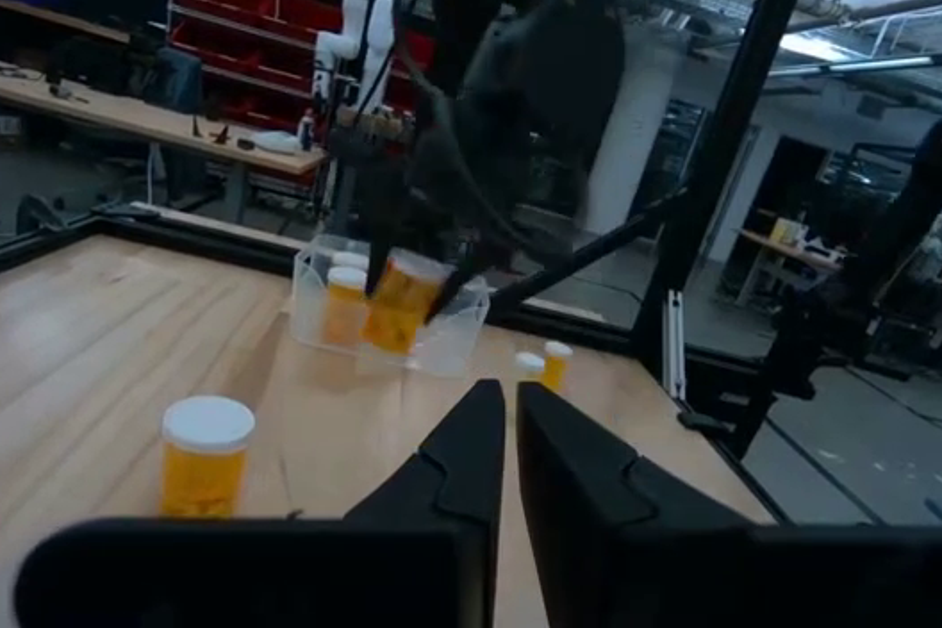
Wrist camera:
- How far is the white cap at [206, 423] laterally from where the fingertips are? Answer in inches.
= left by 5.5
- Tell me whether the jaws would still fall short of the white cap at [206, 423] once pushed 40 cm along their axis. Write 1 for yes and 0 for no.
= 0
